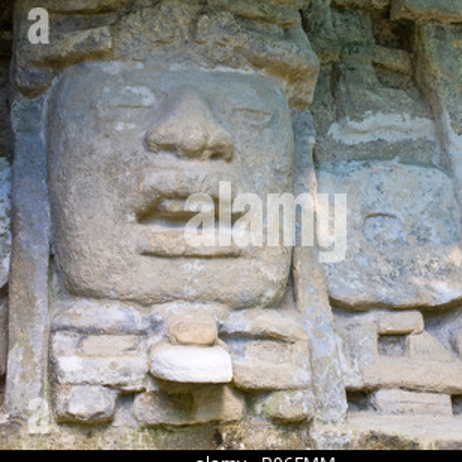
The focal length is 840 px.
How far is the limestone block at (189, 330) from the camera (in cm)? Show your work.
Opposite edges: (166, 329), (218, 329)
True span ≈ 14.4 cm
Span in the image = 218 − 166 = 52 px
Depth = focal length × true span ÷ span in the image = 840 × 14.4 ÷ 52 = 232.6 cm
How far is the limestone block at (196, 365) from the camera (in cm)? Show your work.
Opposite edges: (148, 363), (232, 365)
True span ≈ 22.6 cm
Span in the image = √((232 − 148)² + (365 − 363)²) = 84 px
Depth = focal length × true span ÷ span in the image = 840 × 22.6 ÷ 84 = 226.0 cm
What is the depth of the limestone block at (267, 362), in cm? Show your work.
Opposite edges: (233, 365), (309, 365)
True span ≈ 22.8 cm
Span in the image = 309 − 233 = 76 px
Depth = focal length × true span ÷ span in the image = 840 × 22.8 ÷ 76 = 252.0 cm
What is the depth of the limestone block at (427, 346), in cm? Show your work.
Opposite edges: (406, 350), (452, 354)
True span ≈ 16.2 cm
Span in the image = √((452 − 406)² + (354 − 350)²) = 46 px
Depth = focal length × true span ÷ span in the image = 840 × 16.2 ÷ 46 = 295.8 cm
